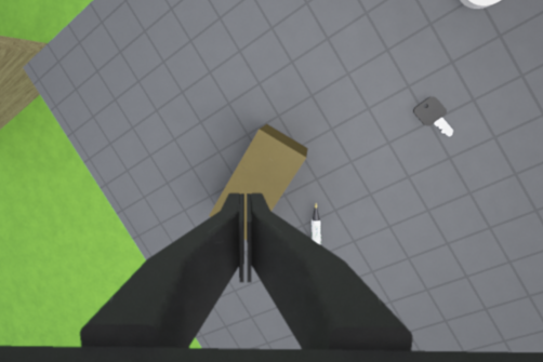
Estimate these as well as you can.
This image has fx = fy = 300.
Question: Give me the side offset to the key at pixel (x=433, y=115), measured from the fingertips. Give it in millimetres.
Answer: For the key at pixel (x=433, y=115): 171 millimetres to the right.

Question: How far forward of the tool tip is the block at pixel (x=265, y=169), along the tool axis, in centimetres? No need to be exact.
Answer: Approximately 16 centimetres.

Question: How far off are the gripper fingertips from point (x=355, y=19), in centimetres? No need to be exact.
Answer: I estimate 24 centimetres.

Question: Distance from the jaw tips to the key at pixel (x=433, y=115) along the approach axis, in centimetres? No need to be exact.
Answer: About 17 centimetres along the axis.

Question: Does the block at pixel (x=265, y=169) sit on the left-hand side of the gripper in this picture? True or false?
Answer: False.

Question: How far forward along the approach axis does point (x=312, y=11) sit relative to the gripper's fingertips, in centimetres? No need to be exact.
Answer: 19 centimetres more.

